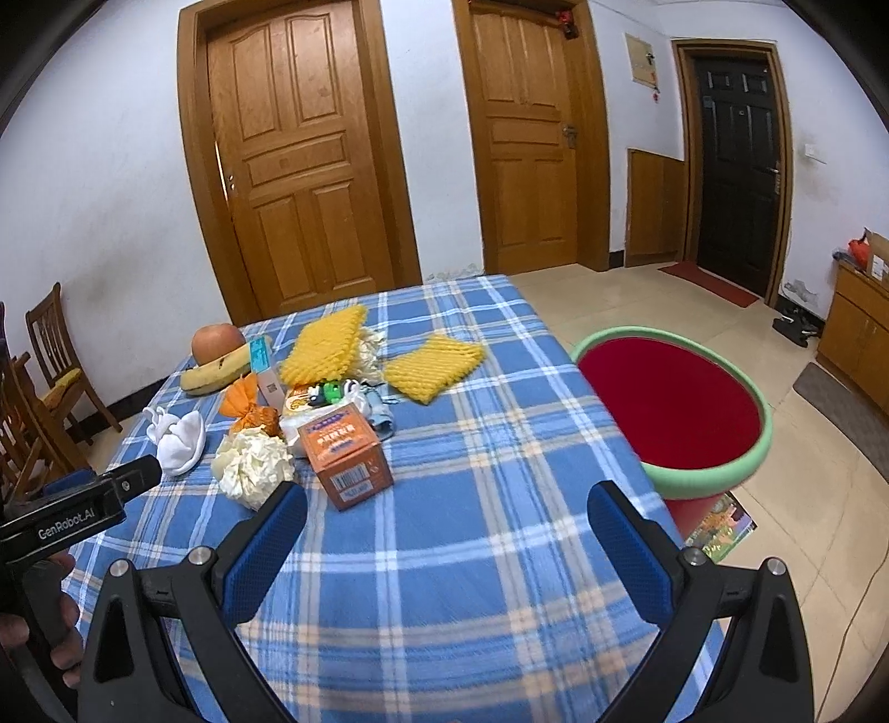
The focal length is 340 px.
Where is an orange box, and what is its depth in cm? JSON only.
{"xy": [344, 450], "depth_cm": 19.5}
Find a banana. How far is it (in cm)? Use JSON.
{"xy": [201, 380], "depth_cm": 33.5}
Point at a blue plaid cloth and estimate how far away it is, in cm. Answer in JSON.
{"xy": [467, 593], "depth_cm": 15.8}
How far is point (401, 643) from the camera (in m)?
0.138
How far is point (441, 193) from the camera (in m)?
1.483
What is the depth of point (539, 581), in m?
0.157
